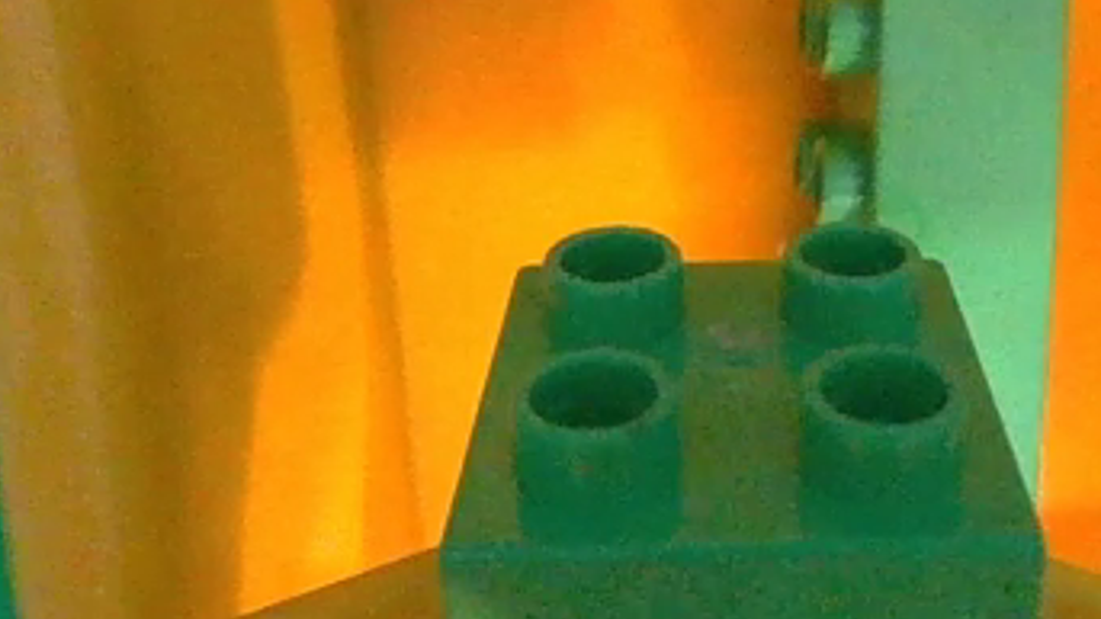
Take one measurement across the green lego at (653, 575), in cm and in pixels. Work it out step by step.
Real span ~ 3.2 cm
Edge pixels: (444, 578), (1041, 572)
Span in pixels = sqrt((1041 - 444)**2 + (578 - 572)**2) = 597 px
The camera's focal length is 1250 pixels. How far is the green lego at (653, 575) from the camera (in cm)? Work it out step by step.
Depth = focal length * real span / span in pixels = 1250 * 3.2 / 597 = 6.7 cm
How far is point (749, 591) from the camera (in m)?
0.07
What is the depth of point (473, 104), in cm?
15.1
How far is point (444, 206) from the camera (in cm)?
15.2
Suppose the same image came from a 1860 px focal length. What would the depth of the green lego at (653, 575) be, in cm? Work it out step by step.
Depth = focal length * real span / span in pixels = 1860 * 3.2 / 597 = 10.0 cm
